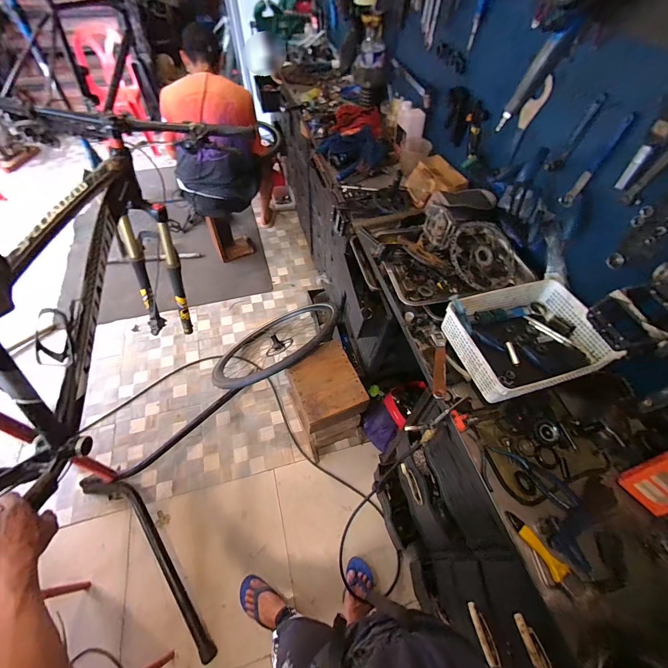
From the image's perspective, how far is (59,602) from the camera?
1085 millimetres

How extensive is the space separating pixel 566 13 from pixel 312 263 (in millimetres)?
1792

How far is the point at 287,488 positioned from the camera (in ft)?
4.518

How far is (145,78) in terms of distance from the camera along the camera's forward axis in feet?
6.285

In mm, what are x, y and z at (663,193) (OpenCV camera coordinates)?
(596, -254, 578)

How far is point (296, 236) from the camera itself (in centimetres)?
231.9

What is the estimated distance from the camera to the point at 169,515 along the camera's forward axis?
131.0 cm

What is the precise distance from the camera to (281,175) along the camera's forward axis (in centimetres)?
248.9

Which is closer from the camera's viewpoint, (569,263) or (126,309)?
(569,263)

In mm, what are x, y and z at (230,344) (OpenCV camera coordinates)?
(-586, 60, 1802)

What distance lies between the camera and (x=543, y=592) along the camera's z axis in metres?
0.539

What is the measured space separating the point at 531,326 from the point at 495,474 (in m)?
0.394

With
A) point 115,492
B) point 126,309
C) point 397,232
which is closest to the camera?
point 397,232

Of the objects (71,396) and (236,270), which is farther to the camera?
(236,270)

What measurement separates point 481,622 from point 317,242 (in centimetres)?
178.7

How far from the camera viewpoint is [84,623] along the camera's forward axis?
1.099 meters

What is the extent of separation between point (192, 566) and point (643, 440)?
145.2 centimetres

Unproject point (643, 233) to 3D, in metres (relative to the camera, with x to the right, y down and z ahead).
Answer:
(0.607, -0.197, 0.627)

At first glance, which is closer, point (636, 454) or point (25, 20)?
point (636, 454)

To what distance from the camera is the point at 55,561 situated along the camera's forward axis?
3.794 feet

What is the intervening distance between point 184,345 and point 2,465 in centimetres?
84.5

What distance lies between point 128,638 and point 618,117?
1.997 m

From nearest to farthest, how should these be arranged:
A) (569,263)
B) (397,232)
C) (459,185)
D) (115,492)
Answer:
1. (569,263)
2. (397,232)
3. (459,185)
4. (115,492)
